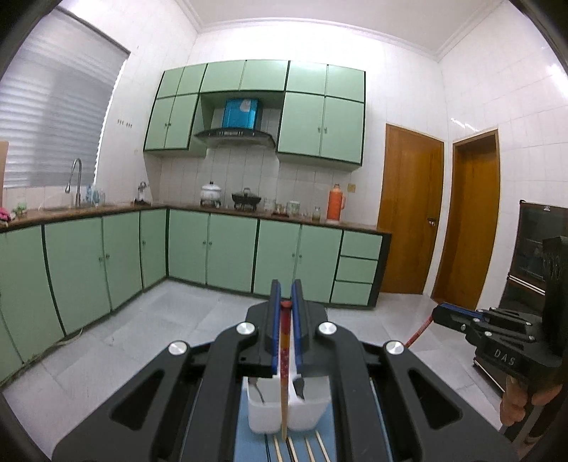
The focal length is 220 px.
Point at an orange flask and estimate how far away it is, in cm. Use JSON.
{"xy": [336, 204], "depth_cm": 188.8}
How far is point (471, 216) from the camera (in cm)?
184.8
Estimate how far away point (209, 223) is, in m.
1.95
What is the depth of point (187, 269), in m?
2.04
